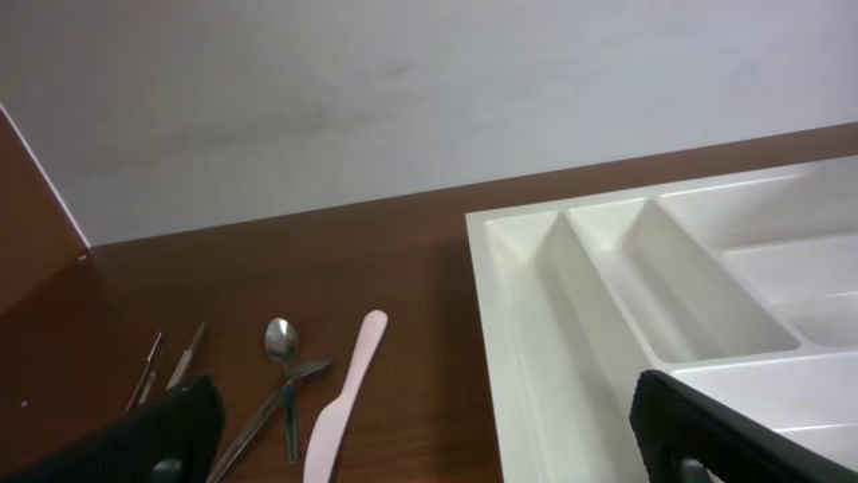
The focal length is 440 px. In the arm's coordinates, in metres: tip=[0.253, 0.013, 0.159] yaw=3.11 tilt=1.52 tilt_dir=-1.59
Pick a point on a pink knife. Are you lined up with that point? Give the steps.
Pink knife: at (329, 428)
Where the gripper would land if lowered straight down: below the picture
Gap right in the picture ~ -0.099 m
Gap up in the picture ~ 0.133 m
Picture right, in the arm's axes = (cos(yaw), sin(yaw)) = (cos(3.11), sin(3.11)) = (-1.000, 0.032)
Picture up, in the arm's axes = (-sin(yaw), cos(yaw)) = (-0.032, -1.000)
Move = gap right * picture right + gap up * picture up = -0.099 * (-1.000, 0.032) + 0.133 * (-0.032, -1.000) = (0.095, -0.136) m
New position = tip + move = (0.253, 0.013) + (0.095, -0.136) = (0.348, -0.123) m
Distance to move = sqrt(0.095**2 + (-0.136)**2) = 0.166 m
Lined up (within 0.02 m)? 0.166 >= 0.02, so no
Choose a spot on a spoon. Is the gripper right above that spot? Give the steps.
Spoon: at (282, 336)
Where the gripper would land if lowered straight down: below the picture
Gap right in the picture ~ -0.154 m
Gap up in the picture ~ 0.216 m
Picture right, in the arm's axes = (cos(yaw), sin(yaw)) = (cos(3.11), sin(3.11)) = (-1.000, 0.032)
Picture up, in the arm's axes = (-sin(yaw), cos(yaw)) = (-0.032, -1.000)
Move = gap right * picture right + gap up * picture up = -0.154 * (-1.000, 0.032) + 0.216 * (-0.032, -1.000) = (0.147, -0.221) m
New position = tip + move = (0.253, 0.013) + (0.147, -0.221) = (0.400, -0.208) m
Distance to move = sqrt(0.147**2 + (-0.221)**2) = 0.265 m
Lined up (within 0.02 m)? 0.265 >= 0.02, so no
